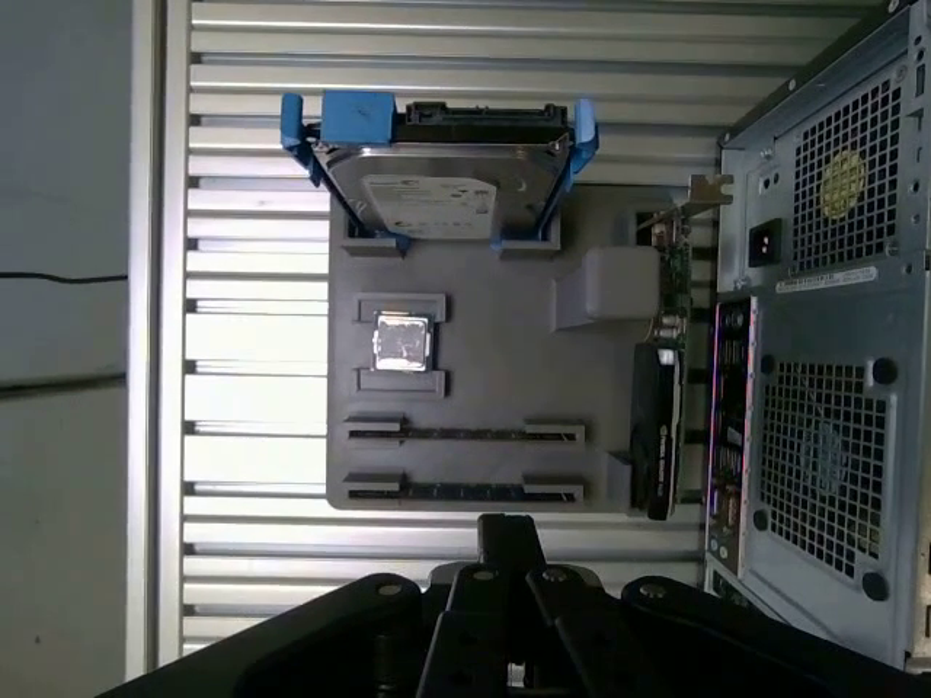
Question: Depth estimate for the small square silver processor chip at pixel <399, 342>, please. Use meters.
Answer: approx. 0.349 meters

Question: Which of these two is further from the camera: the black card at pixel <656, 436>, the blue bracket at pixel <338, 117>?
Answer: the black card

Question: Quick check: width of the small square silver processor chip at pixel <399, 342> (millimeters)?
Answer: approx. 34 millimeters

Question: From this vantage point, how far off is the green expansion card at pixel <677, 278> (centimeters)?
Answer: approx. 29.8 centimeters

